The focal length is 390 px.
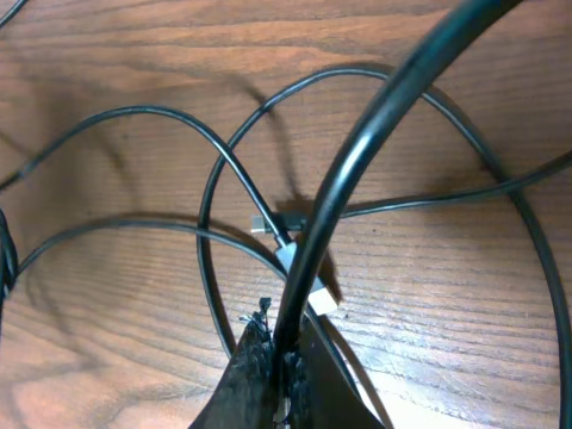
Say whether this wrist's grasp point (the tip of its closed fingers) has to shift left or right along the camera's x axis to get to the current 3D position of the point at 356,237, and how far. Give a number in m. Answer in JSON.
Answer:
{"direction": "right", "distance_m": 0.039}

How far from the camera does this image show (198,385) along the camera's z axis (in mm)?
217

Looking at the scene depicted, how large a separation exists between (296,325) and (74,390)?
9.37 inches

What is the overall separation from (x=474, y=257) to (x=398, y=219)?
0.036m

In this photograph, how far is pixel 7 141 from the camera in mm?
299

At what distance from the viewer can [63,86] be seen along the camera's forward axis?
280 millimetres

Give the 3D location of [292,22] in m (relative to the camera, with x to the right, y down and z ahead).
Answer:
(0.004, -0.108, 0.215)

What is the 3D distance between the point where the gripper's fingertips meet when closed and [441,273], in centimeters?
11.2

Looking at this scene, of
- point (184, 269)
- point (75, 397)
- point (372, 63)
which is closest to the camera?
point (372, 63)

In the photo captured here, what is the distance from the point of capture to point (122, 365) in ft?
0.780

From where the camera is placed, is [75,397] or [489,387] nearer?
[489,387]

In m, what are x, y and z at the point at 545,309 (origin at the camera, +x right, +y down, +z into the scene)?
(0.106, 0.039, 0.162)

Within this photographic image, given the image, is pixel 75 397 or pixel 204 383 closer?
pixel 204 383

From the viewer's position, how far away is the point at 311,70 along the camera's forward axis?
0.209 m

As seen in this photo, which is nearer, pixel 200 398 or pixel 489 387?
pixel 489 387

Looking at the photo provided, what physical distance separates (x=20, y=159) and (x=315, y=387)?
0.319m

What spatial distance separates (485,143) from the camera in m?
0.175

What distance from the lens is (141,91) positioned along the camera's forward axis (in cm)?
25.2

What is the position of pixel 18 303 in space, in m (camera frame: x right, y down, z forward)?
(-0.200, 0.066, 0.278)

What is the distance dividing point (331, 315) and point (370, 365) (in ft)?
0.094

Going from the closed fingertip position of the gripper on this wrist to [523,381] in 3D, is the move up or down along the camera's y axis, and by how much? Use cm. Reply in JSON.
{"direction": "down", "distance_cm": 3.5}

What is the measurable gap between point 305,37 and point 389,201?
10.2 cm

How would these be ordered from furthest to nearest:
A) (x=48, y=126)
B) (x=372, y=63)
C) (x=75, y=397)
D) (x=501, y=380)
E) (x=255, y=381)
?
1. (x=48, y=126)
2. (x=75, y=397)
3. (x=372, y=63)
4. (x=501, y=380)
5. (x=255, y=381)

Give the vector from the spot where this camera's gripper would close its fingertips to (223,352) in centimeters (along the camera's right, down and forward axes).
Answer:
(-3.0, 4.2, 11.8)

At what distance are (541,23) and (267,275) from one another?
17.2cm

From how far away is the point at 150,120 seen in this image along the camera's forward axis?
0.246m

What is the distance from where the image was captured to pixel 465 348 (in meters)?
0.172
